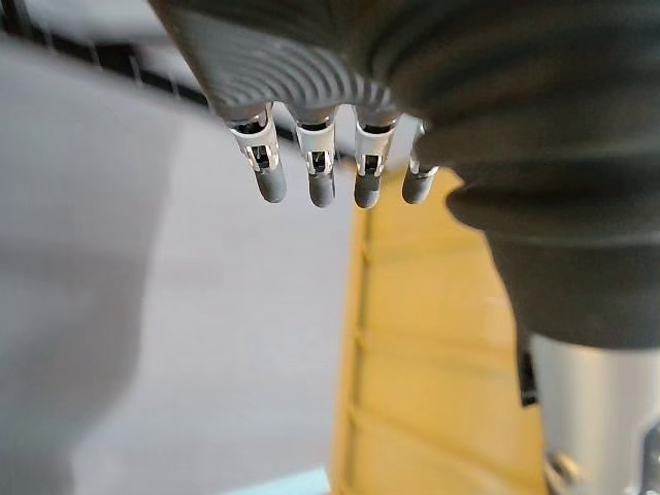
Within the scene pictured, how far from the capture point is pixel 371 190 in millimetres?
163

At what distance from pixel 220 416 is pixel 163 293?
12.05 inches

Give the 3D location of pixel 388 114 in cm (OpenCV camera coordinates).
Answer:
(1.4, -4.3, 9.3)

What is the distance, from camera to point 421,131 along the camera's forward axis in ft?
0.241

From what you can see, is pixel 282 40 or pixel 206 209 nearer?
pixel 282 40

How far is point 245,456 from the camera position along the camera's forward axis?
2.399 ft

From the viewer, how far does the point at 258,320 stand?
2.490ft

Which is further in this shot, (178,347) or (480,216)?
(178,347)

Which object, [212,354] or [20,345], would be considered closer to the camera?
[20,345]

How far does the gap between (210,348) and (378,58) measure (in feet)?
2.437

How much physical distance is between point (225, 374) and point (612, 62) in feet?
2.598

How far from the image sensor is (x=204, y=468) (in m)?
0.677

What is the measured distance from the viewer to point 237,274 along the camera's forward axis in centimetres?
73.4

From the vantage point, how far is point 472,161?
5.6 centimetres

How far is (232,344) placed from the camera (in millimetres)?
722

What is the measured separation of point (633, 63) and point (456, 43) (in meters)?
0.025

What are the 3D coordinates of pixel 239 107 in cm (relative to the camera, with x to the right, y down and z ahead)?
(-3.1, -4.5, 9.4)

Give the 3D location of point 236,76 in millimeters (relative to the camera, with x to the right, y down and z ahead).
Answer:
(-26, -45, 76)

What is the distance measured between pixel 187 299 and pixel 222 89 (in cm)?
67.5

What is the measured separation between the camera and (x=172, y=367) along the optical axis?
25.53 inches

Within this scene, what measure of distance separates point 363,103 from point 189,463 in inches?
32.39

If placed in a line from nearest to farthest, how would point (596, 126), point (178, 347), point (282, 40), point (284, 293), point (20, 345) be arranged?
1. point (596, 126)
2. point (282, 40)
3. point (20, 345)
4. point (178, 347)
5. point (284, 293)

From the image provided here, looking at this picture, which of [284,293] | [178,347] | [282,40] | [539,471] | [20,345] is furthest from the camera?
[284,293]
